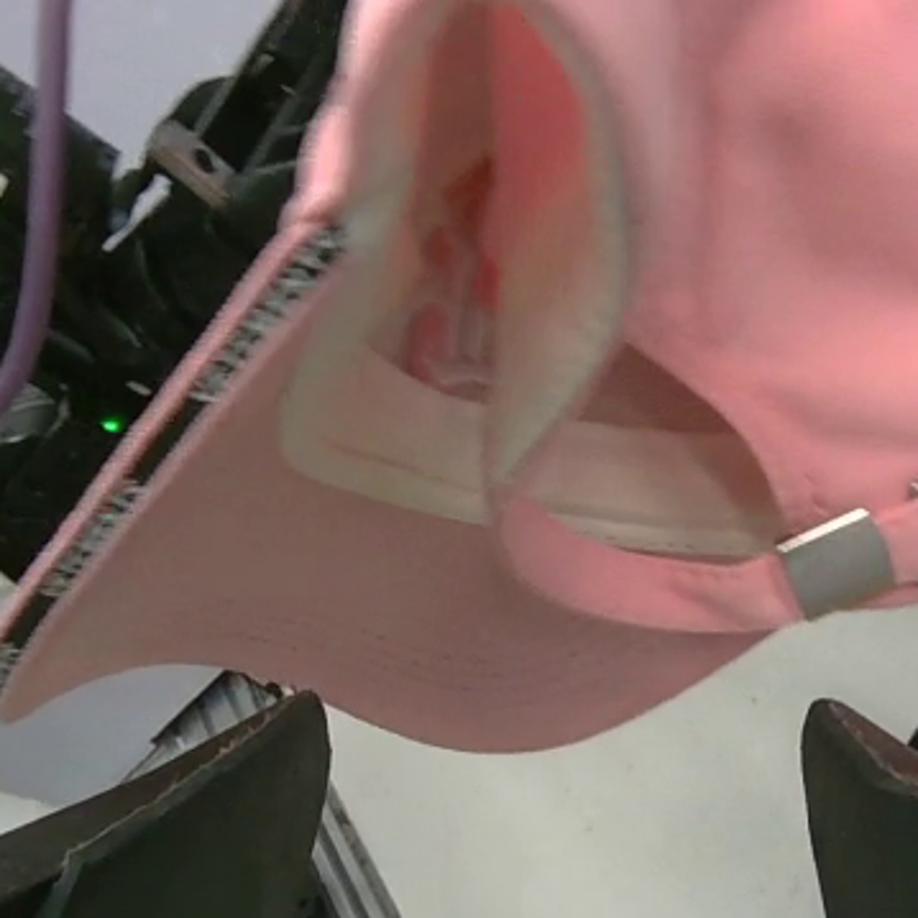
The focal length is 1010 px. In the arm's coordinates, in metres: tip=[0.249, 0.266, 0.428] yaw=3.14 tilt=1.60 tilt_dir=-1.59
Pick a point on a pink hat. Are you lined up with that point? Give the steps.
Pink hat: at (663, 333)
Where the gripper would land if it went straight down: below the picture
Gap right in the picture ≈ 0.023 m
Gap up in the picture ≈ 0.077 m
Picture right, in the arm's axes = (cos(yaw), sin(yaw)) = (cos(3.14), sin(3.14)) = (-1.000, 0.002)
Picture up, in the arm's axes = (-sin(yaw), cos(yaw)) = (-0.002, -1.000)
Move = gap right * picture right + gap up * picture up = 0.023 * (-1.000, 0.002) + 0.077 * (-0.002, -1.000) = (-0.023, -0.077) m
New position = tip + move = (0.249, 0.266) + (-0.023, -0.077) = (0.226, 0.189) m
Distance to move = sqrt((-0.023)^2 + (-0.077)^2) = 0.080 m
Lined up (within 0.02 m)? 0.080 >= 0.02, so no
